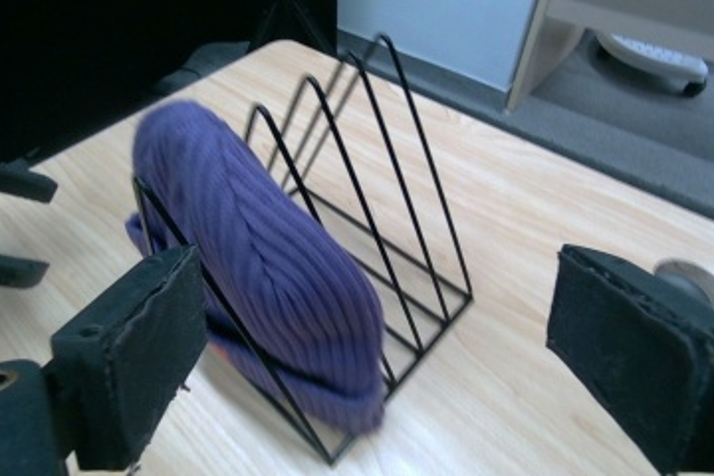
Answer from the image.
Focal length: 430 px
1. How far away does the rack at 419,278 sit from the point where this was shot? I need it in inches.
Its depth is about 13.6 in.
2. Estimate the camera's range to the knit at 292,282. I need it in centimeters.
Estimated at 18.1 cm.
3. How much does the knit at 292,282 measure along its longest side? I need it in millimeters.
About 199 mm.
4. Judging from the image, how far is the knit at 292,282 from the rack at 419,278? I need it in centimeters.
I get 18.4 cm.
